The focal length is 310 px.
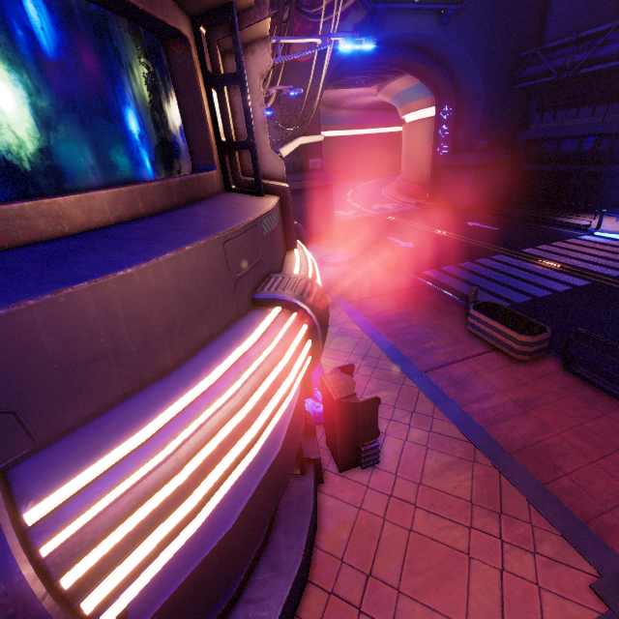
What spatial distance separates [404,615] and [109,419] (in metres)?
5.12

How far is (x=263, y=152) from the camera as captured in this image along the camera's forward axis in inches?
151

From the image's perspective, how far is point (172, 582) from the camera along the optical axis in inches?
92.6

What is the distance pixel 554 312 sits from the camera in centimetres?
1114

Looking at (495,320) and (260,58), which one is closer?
(260,58)

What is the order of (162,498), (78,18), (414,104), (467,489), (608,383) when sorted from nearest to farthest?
(162,498) → (78,18) → (467,489) → (608,383) → (414,104)

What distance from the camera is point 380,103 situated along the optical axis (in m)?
54.6

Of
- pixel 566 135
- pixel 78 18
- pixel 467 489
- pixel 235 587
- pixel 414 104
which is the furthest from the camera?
pixel 414 104

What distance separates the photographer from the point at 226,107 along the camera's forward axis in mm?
3182

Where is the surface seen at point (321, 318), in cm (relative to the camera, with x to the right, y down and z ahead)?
(10, 8, 262)

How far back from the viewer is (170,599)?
2.29m

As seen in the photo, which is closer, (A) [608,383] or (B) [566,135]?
(A) [608,383]

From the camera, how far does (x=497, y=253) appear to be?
17.0 metres

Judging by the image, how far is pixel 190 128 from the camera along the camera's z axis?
2.89 metres

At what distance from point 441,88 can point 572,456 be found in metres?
30.2

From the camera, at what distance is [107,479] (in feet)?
4.20

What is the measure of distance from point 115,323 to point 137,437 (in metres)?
0.57

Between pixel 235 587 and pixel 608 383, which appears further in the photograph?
pixel 608 383

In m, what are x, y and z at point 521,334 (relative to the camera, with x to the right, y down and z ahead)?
(5.83, 0.68, 8.49)

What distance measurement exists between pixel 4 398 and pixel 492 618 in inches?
238

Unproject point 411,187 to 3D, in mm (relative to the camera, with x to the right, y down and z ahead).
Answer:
(11405, -13675, 34594)

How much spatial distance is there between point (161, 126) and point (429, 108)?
35.5m

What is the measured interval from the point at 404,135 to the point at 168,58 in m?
41.6
